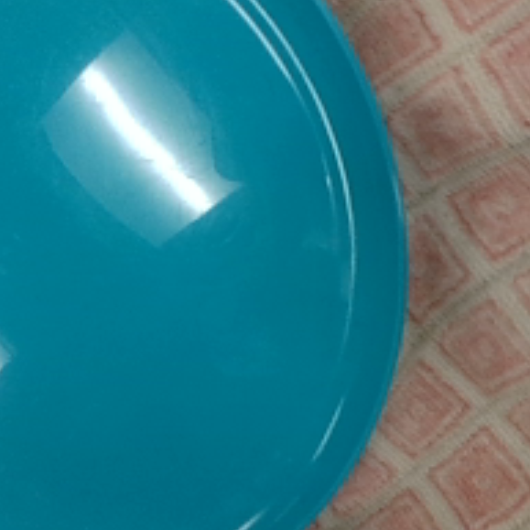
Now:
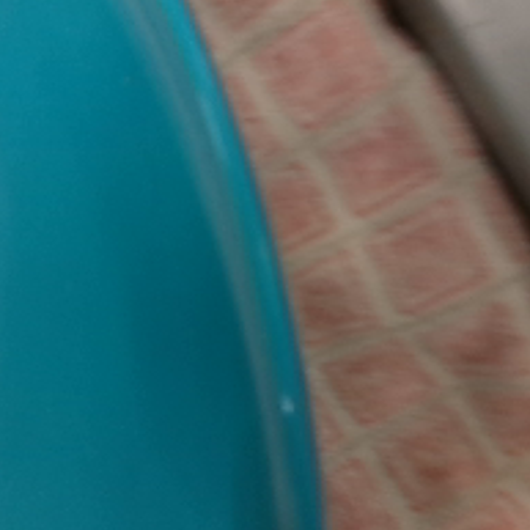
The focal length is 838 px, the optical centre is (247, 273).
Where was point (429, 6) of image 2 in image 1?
out of view
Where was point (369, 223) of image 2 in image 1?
[480, 37]
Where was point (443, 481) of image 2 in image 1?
out of view
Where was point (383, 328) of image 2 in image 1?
[504, 150]
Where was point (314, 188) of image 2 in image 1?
[419, 10]
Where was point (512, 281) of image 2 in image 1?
out of view
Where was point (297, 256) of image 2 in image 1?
[407, 80]
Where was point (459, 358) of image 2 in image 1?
out of view
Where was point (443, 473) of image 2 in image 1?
out of view
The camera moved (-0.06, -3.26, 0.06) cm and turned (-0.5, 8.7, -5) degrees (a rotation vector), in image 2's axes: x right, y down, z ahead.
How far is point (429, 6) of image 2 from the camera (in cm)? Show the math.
Match in image 1: out of view, so can't triangulate
Depth ~ 13.8 cm
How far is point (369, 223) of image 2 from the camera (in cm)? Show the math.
Match in image 1: (480, 37)
Lens distortion: small
Corrected for the turn = (480, 37) rotated by (0.5, -8.7, 5) degrees = (367, 52)
Shift in y = 52 - 223 = -171 px
Pixels from centre = 52 - 273 = -221 px
Depth = (focal length * move down - pixels from centre * move ahead) / shift = (838 * (-3.26) - (-221) * 0.06) / (-171) = (-2731.88 - (-13.26)) / (-171) = -2718.62 / (-171) = 15.9 cm
